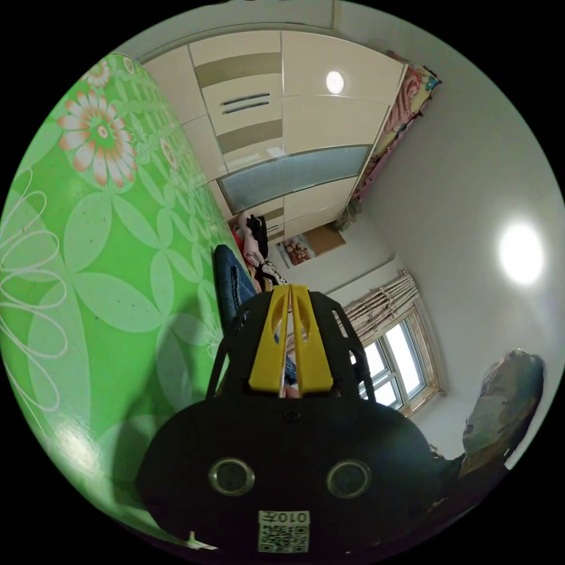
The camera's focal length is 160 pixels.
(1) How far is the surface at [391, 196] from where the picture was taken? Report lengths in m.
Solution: Somewhere near 2.466 m.
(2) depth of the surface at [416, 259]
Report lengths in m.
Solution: 2.636 m or so.
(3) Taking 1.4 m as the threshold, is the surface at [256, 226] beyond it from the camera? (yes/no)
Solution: Yes.
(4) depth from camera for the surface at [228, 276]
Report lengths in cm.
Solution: Looks like 42.1 cm.
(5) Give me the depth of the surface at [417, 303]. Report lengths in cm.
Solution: Roughly 291.9 cm.
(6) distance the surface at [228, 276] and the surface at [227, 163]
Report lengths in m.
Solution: They're about 1.449 m apart.
